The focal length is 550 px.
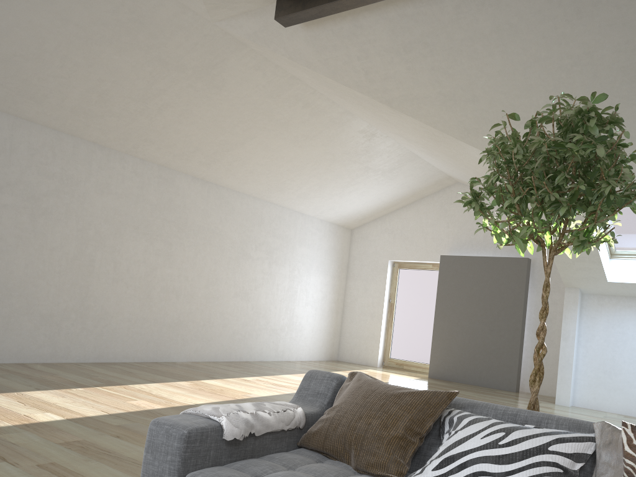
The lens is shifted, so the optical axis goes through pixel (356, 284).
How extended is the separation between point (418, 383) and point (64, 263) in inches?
211

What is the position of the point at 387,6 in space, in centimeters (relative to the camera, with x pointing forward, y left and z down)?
(463, -26, -233)

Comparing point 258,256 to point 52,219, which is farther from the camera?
point 258,256

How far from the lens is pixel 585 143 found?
2180 mm

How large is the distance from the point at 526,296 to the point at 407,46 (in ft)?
17.9

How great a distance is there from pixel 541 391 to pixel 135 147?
7.22m

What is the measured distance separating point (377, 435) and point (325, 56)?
4.41 meters

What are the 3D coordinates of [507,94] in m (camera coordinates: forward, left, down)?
(5.10, -1.40, -1.75)

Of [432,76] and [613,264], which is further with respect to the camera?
[613,264]

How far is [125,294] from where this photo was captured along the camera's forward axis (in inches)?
292

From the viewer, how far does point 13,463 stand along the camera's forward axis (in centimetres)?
288

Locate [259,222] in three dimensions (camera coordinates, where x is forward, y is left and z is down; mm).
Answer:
(9425, 1645, -1053)

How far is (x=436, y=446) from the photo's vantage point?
2.06 metres

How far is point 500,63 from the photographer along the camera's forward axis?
4.80 m

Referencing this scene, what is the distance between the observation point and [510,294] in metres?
9.30

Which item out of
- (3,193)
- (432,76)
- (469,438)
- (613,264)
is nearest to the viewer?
(469,438)

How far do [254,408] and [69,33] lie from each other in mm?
4834

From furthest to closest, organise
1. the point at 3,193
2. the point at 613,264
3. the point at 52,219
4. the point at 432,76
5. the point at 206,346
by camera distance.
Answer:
the point at 206,346 → the point at 613,264 → the point at 52,219 → the point at 3,193 → the point at 432,76

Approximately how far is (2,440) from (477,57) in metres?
4.57

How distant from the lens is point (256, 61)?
20.1 ft

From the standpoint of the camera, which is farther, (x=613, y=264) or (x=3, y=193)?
(x=613, y=264)

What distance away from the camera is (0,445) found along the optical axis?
3.17m

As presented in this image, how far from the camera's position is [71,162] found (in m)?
6.73
